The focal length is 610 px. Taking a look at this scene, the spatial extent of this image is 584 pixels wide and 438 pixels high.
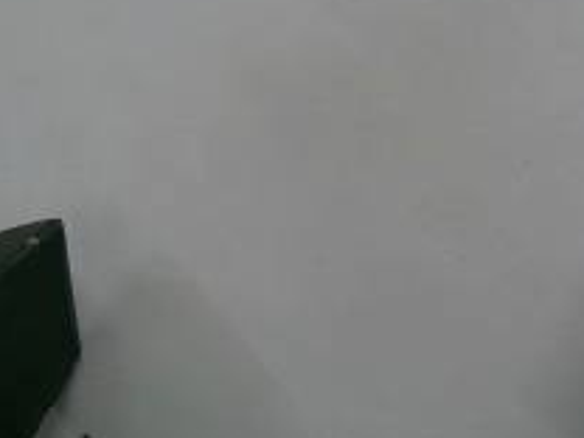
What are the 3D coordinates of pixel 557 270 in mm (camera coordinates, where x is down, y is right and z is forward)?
(9, 44, 100)

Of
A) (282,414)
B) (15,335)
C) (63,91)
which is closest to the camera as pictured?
(15,335)

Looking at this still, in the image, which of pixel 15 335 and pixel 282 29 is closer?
pixel 15 335

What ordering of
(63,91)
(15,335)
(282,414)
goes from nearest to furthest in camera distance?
(15,335)
(282,414)
(63,91)

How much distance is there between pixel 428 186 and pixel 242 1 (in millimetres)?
56

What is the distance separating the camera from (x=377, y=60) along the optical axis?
0.394 feet

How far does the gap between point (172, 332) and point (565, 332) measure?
63mm

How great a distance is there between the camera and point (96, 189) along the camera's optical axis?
11.1 centimetres

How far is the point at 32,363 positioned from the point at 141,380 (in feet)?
0.080

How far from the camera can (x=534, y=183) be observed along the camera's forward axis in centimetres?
10.7

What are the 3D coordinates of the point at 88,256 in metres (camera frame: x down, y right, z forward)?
(0.006, -0.034, 0.105)

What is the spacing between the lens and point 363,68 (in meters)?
0.119

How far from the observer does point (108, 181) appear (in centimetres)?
11.1

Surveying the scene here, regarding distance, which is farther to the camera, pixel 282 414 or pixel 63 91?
pixel 63 91

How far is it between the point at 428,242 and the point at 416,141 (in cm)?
2.0

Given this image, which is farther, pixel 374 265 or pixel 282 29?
pixel 282 29

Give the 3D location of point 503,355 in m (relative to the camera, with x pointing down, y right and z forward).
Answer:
(0.021, 0.033, 0.095)

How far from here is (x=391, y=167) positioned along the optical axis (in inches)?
4.33

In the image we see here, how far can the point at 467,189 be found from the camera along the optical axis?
0.352 ft

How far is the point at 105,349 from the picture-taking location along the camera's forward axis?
99 millimetres

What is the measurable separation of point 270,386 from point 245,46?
0.219ft

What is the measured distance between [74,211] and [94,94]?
25 mm

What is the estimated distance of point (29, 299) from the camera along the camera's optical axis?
0.074 meters
